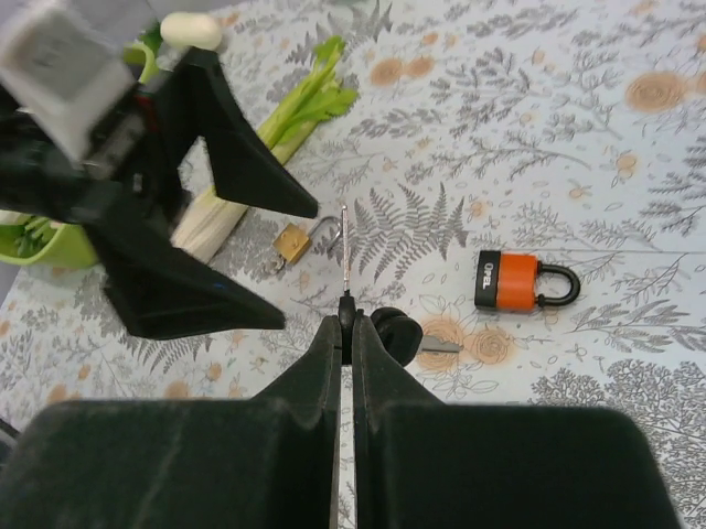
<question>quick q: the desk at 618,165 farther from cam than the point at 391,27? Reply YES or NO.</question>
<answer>NO.</answer>
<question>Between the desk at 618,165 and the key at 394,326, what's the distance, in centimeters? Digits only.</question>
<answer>27.5</answer>
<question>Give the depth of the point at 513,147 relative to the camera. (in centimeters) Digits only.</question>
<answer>38.0</answer>
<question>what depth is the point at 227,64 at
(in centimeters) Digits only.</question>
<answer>64.4</answer>
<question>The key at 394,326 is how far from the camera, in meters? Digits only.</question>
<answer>0.165</answer>
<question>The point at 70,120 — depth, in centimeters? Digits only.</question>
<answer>18.3</answer>
